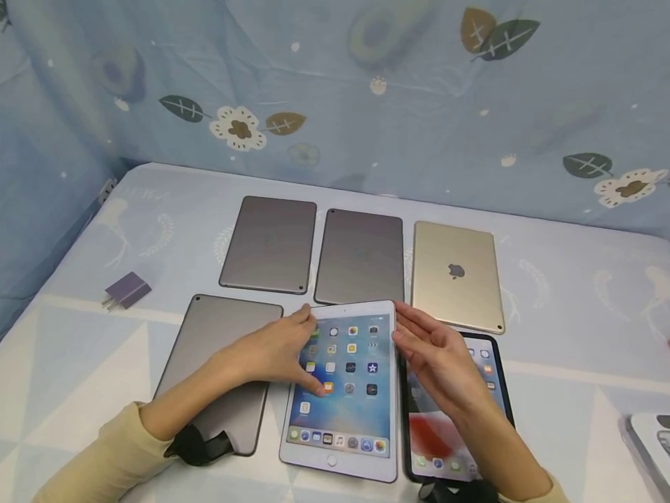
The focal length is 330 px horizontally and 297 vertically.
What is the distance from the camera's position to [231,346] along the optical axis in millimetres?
331

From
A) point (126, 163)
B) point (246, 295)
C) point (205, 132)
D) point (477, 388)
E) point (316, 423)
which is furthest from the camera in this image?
point (126, 163)

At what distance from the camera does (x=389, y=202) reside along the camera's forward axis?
625 mm

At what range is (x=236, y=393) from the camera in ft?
1.284

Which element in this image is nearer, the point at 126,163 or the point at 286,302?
the point at 286,302

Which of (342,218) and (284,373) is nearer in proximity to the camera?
(284,373)

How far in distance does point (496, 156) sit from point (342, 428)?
0.485 metres

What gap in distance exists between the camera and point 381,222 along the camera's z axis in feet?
1.939

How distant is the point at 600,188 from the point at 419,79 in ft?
1.203

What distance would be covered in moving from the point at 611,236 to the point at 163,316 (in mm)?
803

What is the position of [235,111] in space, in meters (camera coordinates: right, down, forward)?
(-0.158, -0.245, 0.507)

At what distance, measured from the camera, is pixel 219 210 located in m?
0.560

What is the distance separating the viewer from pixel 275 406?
0.398 m

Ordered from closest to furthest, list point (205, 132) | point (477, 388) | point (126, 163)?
point (477, 388) → point (205, 132) → point (126, 163)

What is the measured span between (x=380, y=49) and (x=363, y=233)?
288 mm

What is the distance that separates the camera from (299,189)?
2.020 feet

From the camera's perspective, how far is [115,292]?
1.399 feet

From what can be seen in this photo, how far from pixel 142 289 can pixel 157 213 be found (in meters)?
0.178

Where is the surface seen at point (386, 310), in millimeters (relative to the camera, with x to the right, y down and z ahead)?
(62, 80, 413)

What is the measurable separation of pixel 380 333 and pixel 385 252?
7.40 inches

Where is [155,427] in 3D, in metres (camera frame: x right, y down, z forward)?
(-0.167, 0.181, 0.290)

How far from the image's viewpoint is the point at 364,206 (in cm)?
60.9

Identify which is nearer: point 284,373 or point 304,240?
point 284,373
